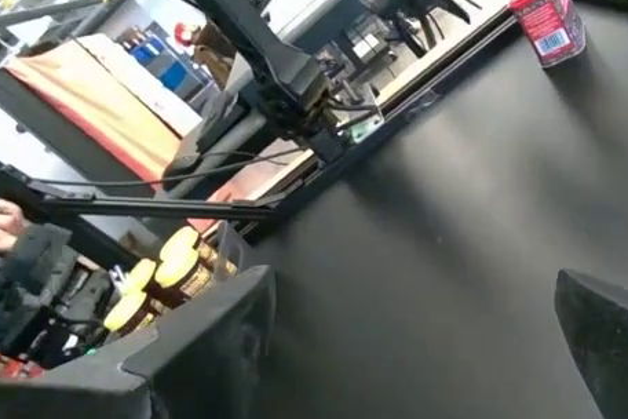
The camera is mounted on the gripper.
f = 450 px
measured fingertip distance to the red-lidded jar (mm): 429
